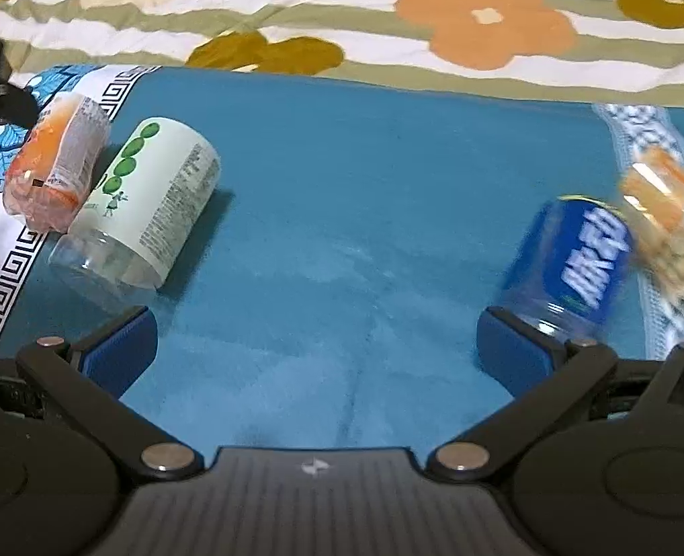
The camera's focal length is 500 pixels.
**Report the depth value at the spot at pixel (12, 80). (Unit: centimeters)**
Close to 71.3 cm.

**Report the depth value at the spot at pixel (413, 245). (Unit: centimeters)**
Close to 29.6 cm.

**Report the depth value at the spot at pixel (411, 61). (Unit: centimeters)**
Close to 65.0 cm.

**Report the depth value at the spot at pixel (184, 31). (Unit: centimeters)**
Close to 72.5 cm.

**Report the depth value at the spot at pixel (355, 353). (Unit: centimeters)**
Close to 26.6 cm.

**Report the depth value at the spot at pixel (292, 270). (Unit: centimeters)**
Close to 29.1 cm.

